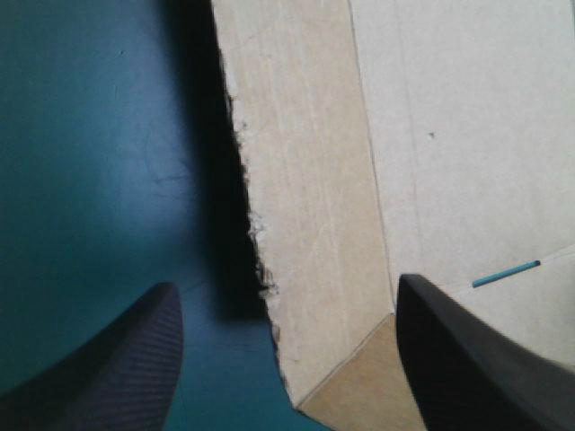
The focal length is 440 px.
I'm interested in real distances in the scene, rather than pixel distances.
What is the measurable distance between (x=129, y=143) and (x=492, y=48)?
0.729ft

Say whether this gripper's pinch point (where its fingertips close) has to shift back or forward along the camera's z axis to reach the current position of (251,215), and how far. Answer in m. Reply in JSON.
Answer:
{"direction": "forward", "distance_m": 0.044}

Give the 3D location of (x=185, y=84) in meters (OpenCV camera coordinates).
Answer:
(-0.043, -0.048, 0.196)

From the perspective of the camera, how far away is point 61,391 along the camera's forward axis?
7.0 centimetres

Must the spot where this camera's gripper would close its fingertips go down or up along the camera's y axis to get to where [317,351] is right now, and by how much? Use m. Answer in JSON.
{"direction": "down", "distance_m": 0.033}

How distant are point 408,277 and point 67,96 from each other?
14.7 cm

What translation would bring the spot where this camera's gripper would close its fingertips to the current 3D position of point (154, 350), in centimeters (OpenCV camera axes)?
(-3.0, 0.3, -2.3)

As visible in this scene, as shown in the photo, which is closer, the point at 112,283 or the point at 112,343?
the point at 112,343

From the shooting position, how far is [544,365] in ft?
0.245

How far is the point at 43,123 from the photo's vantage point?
174 mm

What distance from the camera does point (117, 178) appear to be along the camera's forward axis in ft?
0.606

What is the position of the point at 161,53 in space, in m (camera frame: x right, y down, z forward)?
(-0.053, -0.060, 0.192)

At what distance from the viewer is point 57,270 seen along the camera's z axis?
0.175 m

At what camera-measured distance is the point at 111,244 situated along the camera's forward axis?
0.602 ft

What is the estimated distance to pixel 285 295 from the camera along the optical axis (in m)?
0.172

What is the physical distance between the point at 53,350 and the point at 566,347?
1.007 ft

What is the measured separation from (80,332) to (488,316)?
0.224 metres

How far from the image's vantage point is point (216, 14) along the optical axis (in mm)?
159

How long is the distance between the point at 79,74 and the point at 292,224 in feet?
0.343

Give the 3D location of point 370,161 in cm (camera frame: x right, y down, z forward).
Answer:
(4.6, -1.7, 23.4)

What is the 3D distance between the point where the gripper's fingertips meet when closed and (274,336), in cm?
5.2

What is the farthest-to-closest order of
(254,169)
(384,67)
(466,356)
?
(384,67), (254,169), (466,356)

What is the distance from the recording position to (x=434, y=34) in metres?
0.257

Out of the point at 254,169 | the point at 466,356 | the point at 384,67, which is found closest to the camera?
the point at 466,356

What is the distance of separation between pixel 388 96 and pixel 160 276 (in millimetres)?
150

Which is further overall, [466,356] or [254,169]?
[254,169]
